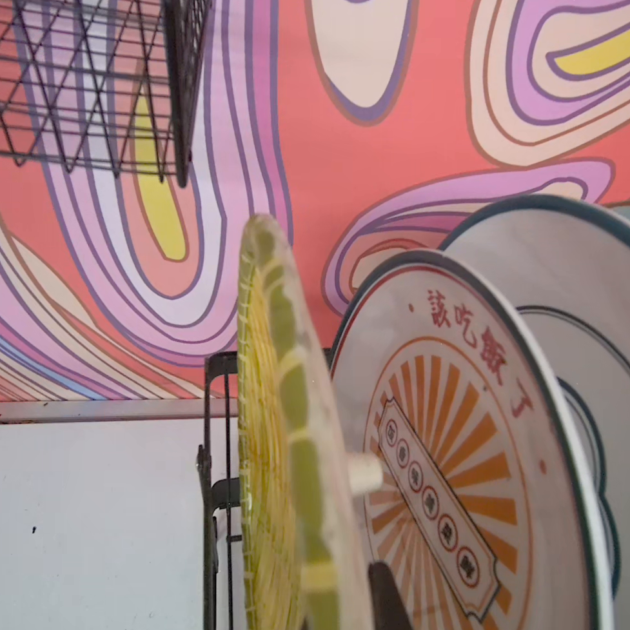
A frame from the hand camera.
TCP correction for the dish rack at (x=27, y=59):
21 cm left, then 11 cm up
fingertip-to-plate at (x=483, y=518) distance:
5 cm
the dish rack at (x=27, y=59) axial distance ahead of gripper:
25 cm
